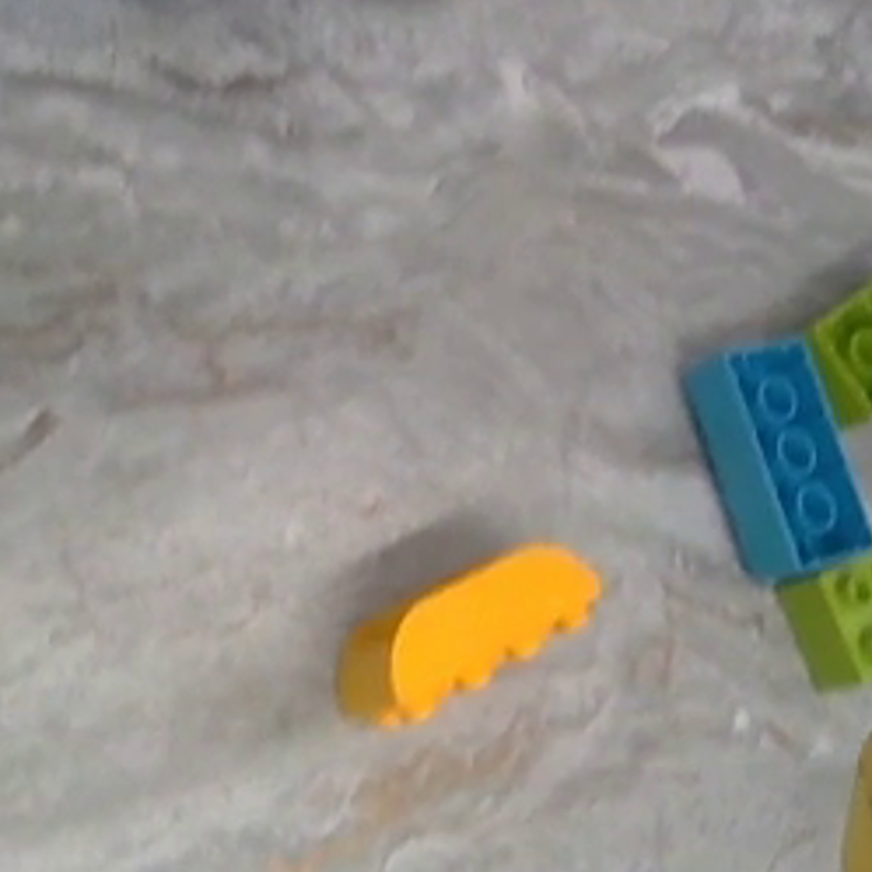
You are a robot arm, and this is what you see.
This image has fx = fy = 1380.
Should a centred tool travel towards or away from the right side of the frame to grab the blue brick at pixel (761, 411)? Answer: towards
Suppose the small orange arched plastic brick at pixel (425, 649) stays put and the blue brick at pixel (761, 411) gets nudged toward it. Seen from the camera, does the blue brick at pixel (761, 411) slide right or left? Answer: left
